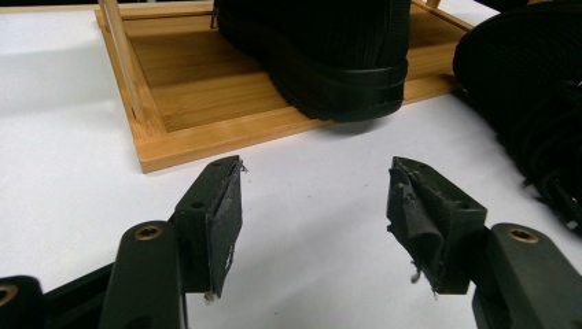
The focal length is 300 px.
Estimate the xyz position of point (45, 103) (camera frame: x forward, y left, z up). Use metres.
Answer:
(0.206, 0.171, 0.043)

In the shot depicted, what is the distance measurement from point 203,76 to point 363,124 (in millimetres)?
138

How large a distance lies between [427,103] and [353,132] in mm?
96

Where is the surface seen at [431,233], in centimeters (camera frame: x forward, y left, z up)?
(7.6, -3.6, -1.8)

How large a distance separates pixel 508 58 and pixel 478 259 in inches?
8.66

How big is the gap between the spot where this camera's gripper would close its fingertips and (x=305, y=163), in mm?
87

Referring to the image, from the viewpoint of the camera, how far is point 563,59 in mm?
196

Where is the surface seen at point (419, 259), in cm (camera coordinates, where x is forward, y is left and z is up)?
(8.1, -3.5, -2.6)

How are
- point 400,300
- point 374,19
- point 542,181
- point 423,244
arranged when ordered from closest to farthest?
point 423,244 < point 400,300 < point 374,19 < point 542,181

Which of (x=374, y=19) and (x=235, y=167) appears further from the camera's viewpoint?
(x=374, y=19)

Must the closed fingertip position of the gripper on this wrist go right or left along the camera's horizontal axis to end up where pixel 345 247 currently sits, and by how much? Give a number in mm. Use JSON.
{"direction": "right", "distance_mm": 20}

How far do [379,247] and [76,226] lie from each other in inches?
6.19

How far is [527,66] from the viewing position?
0.213 m

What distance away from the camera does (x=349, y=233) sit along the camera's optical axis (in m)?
0.167

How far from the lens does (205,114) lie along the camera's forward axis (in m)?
0.215

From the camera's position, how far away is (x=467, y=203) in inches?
2.89

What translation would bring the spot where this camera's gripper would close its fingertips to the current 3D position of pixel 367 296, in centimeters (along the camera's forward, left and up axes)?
(3.0, -2.7, -5.7)

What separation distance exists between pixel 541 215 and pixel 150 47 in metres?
0.335

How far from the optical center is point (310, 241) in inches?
6.33

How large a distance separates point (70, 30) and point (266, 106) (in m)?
0.210

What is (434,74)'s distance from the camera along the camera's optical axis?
1.014 feet

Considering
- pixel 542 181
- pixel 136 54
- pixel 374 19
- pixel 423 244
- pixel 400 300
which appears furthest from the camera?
pixel 136 54

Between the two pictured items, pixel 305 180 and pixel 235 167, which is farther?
pixel 305 180

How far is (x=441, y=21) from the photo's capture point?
1.419 ft

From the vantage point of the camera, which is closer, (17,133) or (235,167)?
(235,167)

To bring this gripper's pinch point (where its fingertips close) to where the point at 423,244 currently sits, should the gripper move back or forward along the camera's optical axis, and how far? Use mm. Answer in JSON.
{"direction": "back", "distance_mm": 35}

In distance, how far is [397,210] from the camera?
0.093m
